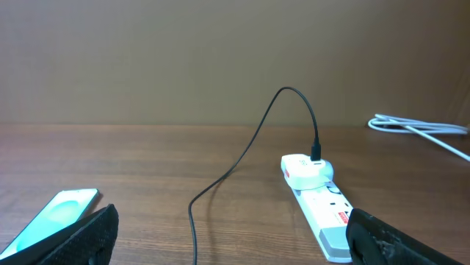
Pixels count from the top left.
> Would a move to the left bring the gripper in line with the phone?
Yes.
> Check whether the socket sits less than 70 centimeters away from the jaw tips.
Yes.
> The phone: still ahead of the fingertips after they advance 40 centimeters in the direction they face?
No.
